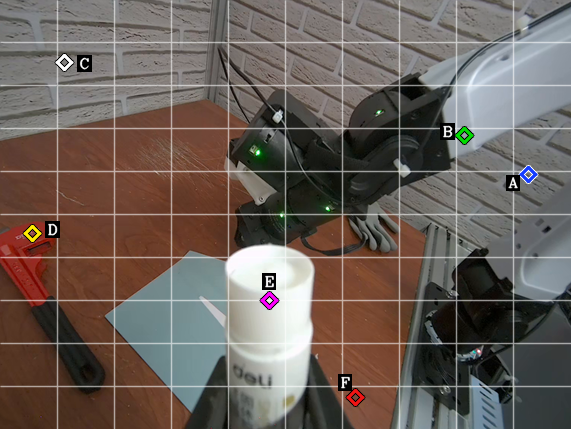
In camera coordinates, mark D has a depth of 29.4 centimetres.
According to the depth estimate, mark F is 31.6 centimetres from the camera.
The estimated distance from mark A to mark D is 83.8 centimetres.
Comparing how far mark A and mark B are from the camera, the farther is mark A.
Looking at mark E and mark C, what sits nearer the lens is mark E.
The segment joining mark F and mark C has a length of 71.9 centimetres.
